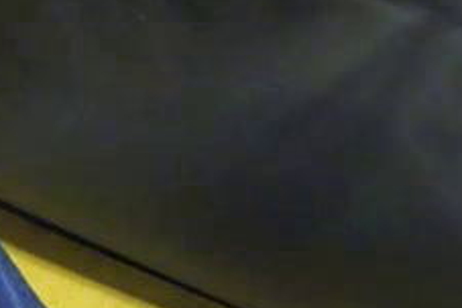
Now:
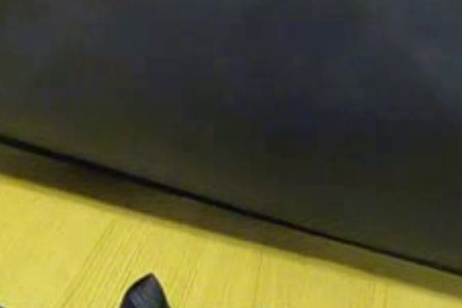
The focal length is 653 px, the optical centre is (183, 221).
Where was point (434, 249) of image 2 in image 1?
out of view
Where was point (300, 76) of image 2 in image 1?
[321, 188]
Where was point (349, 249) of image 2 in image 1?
out of view
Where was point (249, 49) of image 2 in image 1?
[275, 156]
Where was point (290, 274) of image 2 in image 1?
out of view
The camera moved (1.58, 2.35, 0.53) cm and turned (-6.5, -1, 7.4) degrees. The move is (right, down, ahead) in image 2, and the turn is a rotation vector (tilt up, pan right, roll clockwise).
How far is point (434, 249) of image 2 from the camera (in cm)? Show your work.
Same point in image 1: out of view, so can't triangulate
Depth: about 51.1 cm
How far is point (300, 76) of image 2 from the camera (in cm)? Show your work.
Same point in image 1: (321, 188)
Lens distortion: too large to triangulate
Depth: about 42.8 cm
